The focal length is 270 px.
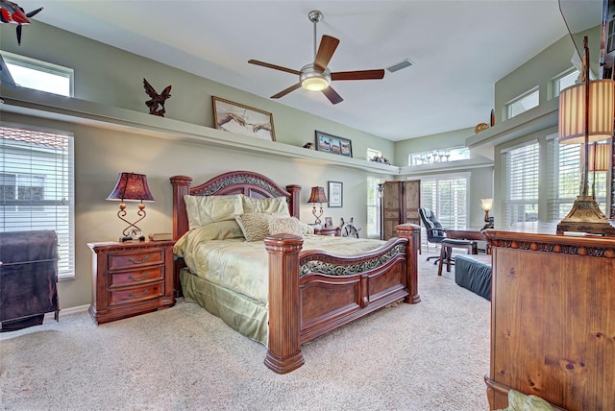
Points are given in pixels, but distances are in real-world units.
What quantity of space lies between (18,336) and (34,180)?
4.93ft

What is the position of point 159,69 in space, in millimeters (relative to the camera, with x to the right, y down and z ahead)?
(-1975, -1809, 3611)

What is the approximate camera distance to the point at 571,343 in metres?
1.09

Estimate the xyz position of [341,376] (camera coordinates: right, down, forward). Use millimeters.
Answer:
(233, 1170, 1852)

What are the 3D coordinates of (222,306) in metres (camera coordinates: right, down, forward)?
(-0.84, 1.01, 2.69)

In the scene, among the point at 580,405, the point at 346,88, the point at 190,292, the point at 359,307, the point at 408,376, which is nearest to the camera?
the point at 580,405

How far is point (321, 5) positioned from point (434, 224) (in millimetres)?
4560

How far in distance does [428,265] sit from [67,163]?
5844 mm

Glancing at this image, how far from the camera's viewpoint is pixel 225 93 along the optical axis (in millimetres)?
4270

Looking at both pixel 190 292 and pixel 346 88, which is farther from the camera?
pixel 346 88

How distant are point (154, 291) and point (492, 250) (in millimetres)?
3228

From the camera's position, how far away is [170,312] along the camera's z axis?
3.01 meters

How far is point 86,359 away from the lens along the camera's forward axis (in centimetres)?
207

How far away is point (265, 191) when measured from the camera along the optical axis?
4.64 meters

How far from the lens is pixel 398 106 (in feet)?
16.9

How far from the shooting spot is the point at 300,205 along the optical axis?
536cm

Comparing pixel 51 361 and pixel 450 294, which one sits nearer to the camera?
pixel 51 361

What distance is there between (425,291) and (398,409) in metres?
2.44

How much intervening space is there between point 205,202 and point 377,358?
9.34 ft

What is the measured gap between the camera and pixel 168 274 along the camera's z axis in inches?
124

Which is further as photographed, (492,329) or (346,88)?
(346,88)

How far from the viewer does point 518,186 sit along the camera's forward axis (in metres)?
4.21

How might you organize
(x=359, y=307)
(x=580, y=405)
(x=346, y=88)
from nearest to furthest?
(x=580, y=405)
(x=359, y=307)
(x=346, y=88)
